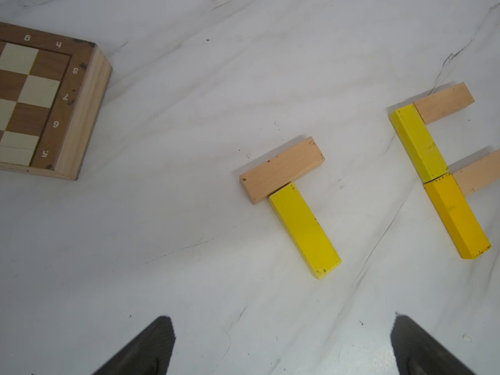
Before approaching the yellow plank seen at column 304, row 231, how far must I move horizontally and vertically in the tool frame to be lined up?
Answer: It's 0.020 m right and 0.039 m down in the gripper's frame.
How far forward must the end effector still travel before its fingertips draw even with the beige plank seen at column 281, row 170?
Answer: That'd be 0.161 m.
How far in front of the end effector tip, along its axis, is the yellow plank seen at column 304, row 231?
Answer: Something like 0.126 m.
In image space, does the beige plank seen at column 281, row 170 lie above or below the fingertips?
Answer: The beige plank seen at column 281, row 170 appears above the fingertips in the photo.
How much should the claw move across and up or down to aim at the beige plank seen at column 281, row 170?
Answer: You'd go 0.002 m left and 0.007 m up.
